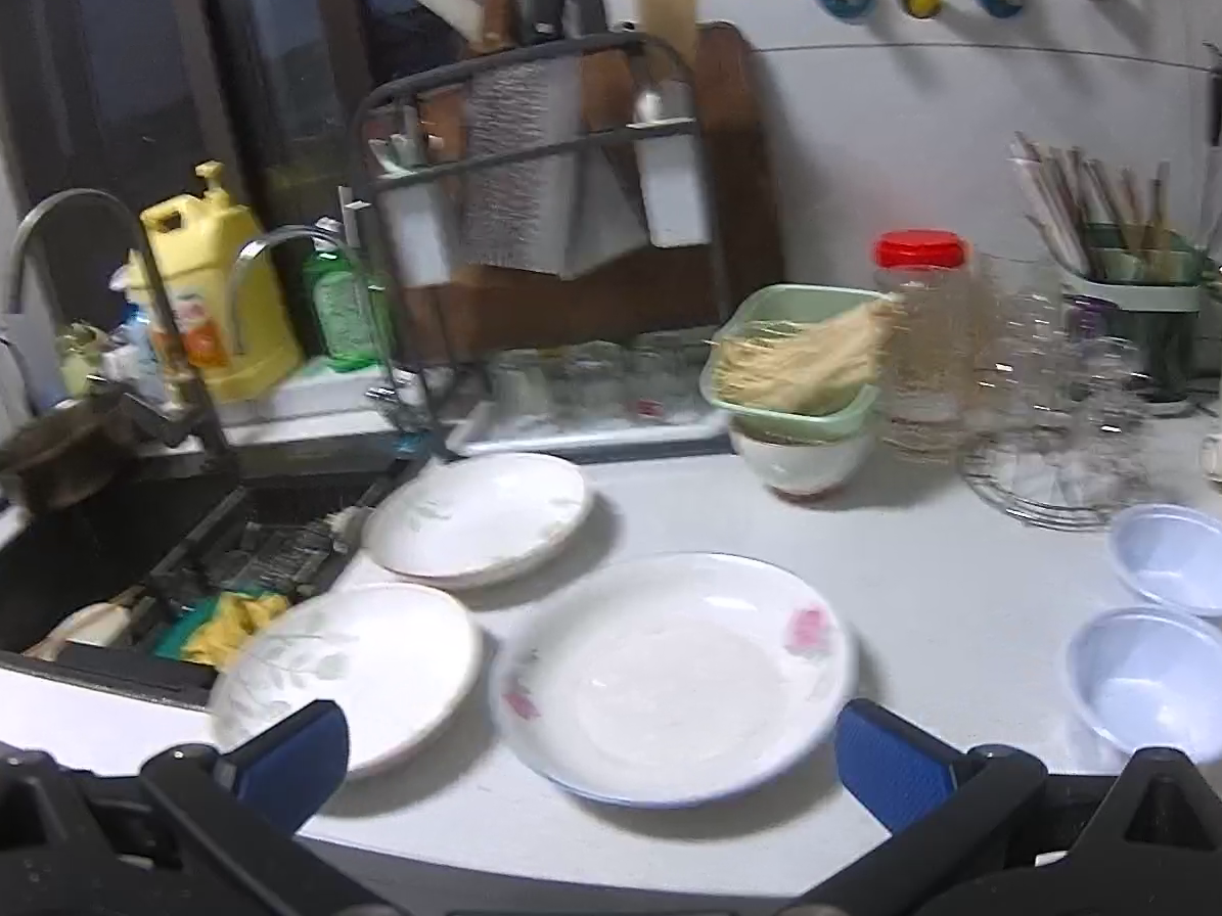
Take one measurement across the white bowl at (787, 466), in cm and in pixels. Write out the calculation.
True size ≈ 9.0 cm
Edge pixels: (744, 461), (862, 462)
Size in the image = sqrt((862 - 744)^2 + (462 - 461)^2) = 118 px
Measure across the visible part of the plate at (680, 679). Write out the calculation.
True size ≈ 19.8 cm
Edge pixels: (496, 720), (849, 640)
Size in the image = sqrt((849 - 496)^2 + (720 - 640)^2) = 362 px
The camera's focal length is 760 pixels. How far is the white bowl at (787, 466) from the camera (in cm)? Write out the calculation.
Distance from the camera = focal length * true size / size in the image = 760 * 9.0 / 118 = 58.0 cm
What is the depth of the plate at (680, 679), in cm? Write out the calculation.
Distance from the camera = focal length * true size / size in the image = 760 * 19.8 / 362 = 41.6 cm
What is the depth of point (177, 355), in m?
0.82
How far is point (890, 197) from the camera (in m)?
0.66
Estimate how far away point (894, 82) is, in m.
0.59
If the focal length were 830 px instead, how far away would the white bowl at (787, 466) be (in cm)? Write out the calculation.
Distance from the camera = focal length * true size / size in the image = 830 * 9.0 / 118 = 63.3 cm
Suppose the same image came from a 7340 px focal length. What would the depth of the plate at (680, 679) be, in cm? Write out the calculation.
Distance from the camera = focal length * true size / size in the image = 7340 * 19.8 / 362 = 401.5 cm
